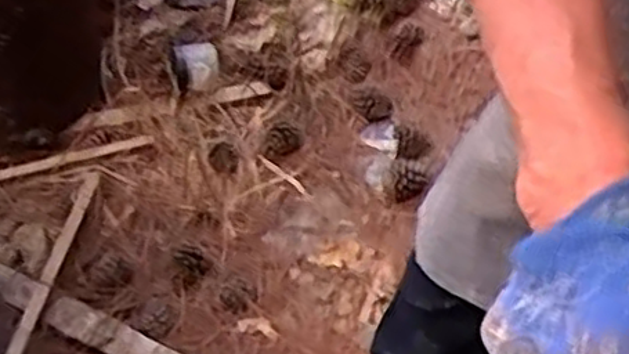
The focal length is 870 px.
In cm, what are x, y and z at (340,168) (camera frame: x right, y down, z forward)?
(3.8, -1.3, 122.5)

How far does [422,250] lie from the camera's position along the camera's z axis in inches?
30.25

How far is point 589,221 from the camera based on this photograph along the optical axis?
359 mm

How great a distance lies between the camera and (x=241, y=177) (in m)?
1.198

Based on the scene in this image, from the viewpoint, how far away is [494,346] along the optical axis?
1.239 feet

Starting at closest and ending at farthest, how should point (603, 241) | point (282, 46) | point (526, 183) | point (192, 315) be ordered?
point (603, 241)
point (526, 183)
point (192, 315)
point (282, 46)

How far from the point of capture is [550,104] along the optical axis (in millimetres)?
378

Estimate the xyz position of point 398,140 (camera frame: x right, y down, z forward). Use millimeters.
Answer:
(124, -54, 1270)

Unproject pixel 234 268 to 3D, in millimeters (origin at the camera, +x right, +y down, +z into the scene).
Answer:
(-101, 116, 1113)

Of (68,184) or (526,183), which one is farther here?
(68,184)

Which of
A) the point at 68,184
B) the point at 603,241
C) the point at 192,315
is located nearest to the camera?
the point at 603,241

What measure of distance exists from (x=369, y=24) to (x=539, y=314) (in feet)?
3.679

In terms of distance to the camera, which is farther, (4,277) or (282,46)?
(282,46)

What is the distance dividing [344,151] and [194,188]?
224mm

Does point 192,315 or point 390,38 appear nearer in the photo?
point 192,315

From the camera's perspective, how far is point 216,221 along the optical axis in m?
1.150

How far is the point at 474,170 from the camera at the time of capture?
657mm

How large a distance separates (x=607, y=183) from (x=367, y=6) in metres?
1.096

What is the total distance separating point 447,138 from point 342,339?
1.205ft

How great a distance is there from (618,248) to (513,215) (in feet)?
0.972

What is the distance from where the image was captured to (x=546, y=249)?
372 mm

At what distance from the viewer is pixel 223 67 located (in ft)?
4.375

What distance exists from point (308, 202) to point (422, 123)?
8.92 inches
